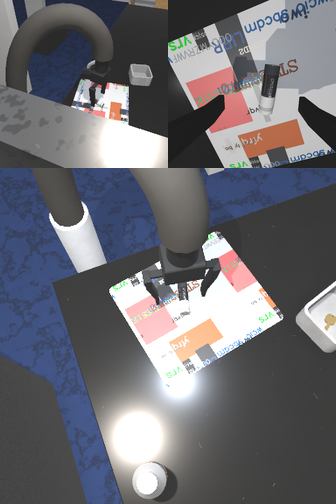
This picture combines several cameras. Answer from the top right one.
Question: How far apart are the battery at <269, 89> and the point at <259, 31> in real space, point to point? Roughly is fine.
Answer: about 8 centimetres

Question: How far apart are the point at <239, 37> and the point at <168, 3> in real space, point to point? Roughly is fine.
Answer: about 10 centimetres

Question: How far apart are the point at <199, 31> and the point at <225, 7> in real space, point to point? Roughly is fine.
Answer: about 5 centimetres

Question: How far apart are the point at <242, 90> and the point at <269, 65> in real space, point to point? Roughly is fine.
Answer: about 6 centimetres

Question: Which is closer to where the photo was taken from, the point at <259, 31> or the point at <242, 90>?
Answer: the point at <259, 31>

